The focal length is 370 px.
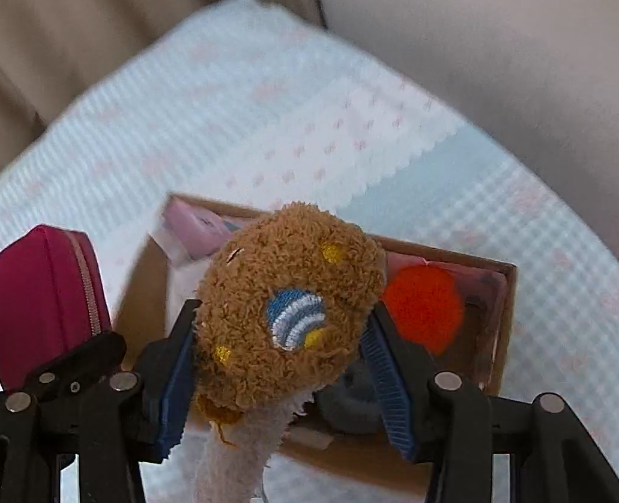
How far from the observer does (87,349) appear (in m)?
0.121

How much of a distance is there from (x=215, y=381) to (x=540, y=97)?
546 mm

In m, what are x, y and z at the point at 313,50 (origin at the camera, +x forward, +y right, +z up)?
(0.532, 0.011, 0.320)

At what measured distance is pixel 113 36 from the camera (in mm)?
607

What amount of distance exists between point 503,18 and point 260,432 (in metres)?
0.539

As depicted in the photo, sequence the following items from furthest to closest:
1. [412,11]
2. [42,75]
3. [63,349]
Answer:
1. [42,75]
2. [412,11]
3. [63,349]

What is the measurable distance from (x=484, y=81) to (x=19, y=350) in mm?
648

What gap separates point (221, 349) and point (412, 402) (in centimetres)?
5.2

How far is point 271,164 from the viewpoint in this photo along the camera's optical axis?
0.456 meters

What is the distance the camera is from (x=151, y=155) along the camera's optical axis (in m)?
0.512

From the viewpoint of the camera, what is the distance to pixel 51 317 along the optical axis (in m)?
0.139

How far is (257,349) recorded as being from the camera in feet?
0.312

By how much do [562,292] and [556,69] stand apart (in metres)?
0.288

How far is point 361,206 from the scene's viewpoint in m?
0.404

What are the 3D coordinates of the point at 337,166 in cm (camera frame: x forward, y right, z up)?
(43.2, 3.4, 10.1)

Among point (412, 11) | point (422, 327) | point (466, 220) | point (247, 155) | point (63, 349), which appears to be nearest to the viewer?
point (63, 349)

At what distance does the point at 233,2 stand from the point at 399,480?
799mm

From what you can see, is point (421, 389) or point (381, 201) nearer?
point (421, 389)

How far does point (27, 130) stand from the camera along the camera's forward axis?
0.682 m

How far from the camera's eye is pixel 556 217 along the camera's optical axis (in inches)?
13.72

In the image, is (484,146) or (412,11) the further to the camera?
(412,11)

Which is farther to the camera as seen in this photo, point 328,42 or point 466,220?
point 328,42

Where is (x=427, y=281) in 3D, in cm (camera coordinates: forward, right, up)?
(26.5, 8.8, -2.3)
